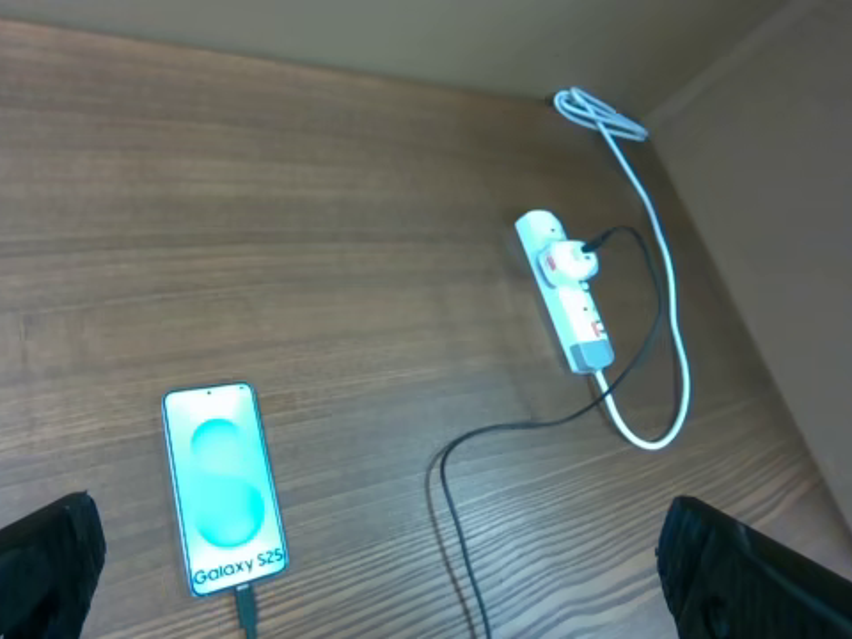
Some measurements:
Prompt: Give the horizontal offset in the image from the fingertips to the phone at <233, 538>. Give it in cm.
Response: 11.2 cm to the left

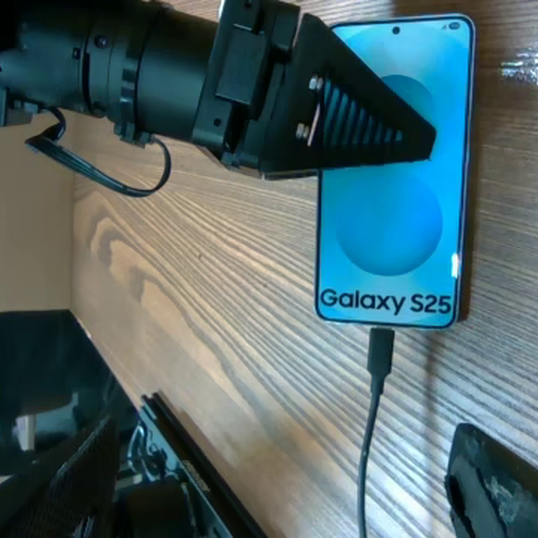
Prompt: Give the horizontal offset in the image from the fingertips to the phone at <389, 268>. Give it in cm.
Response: 5.0 cm to the right

